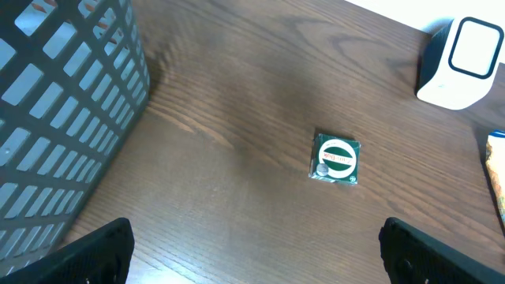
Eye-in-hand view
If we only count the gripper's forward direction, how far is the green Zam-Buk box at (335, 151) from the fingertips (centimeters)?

25.3 cm along the approach axis.

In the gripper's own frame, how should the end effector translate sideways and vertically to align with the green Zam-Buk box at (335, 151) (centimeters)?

Move the gripper 11.6 cm to the right and 10.0 cm down.

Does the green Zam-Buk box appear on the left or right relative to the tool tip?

Right!

